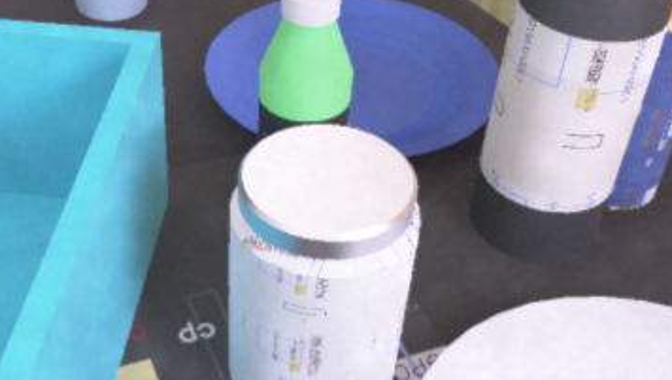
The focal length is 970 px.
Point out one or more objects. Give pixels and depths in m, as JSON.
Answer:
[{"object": "jar", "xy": [319, 275], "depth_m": 0.403}]

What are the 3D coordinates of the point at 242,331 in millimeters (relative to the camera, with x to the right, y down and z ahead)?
(-44, 66, 451)

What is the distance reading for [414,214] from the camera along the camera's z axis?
1.420 feet

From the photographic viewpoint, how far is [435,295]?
0.557m

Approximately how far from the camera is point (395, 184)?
1.381ft

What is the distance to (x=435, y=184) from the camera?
0.633m

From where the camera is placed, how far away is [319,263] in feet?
1.322

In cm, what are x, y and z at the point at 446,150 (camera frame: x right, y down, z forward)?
(7.3, -2.7, 66.1)

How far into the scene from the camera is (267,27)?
2.418 feet

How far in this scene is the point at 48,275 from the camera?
0.379 m

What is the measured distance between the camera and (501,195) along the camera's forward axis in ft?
1.866
